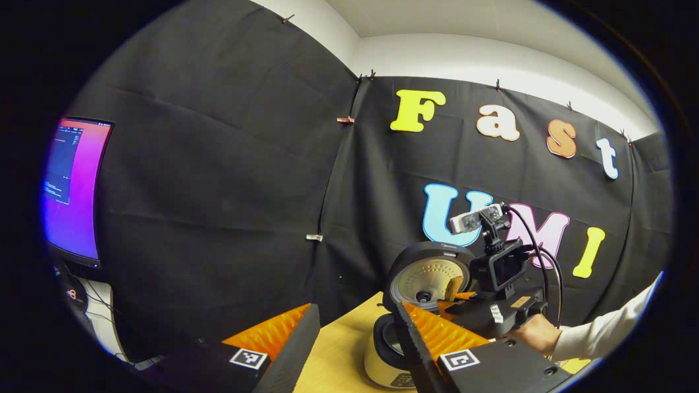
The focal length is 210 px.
**Question:** Work out how far the point at (293, 266) is from the camera's viewpoint. (in inches) Digits only.
**Answer:** 38.4

**Question:** Distance of the point at (293, 266) relative to the point at (210, 195)? (in inches) Digits only.
**Answer:** 23.0

**Question:** Work out how far the point at (234, 253) is from the camera's viewpoint. (in inches) Digits only.
**Answer:** 27.2

**Question:** depth from camera for the point at (295, 103)
(in inches) Digits only.
**Answer:** 33.4

